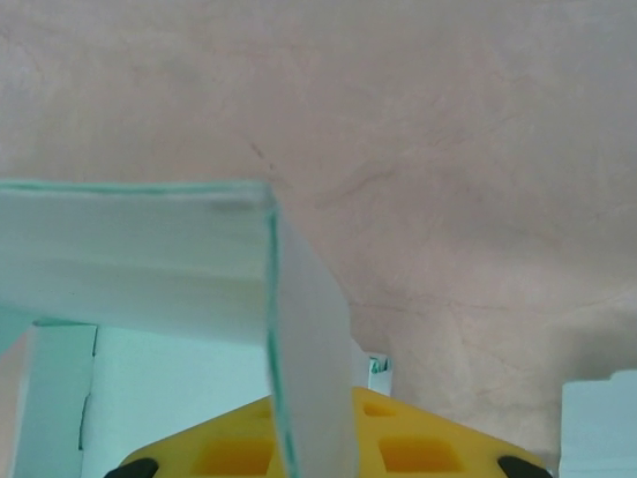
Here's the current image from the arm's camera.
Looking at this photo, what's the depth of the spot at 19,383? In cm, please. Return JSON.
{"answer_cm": 23.6}
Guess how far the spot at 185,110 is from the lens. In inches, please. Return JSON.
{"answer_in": 9.5}
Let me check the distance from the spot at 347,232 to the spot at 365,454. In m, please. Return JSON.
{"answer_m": 0.153}
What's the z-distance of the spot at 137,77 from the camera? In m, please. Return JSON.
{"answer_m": 0.251}
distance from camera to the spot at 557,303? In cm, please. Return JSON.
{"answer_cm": 19.0}
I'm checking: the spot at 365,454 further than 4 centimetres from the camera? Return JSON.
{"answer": true}
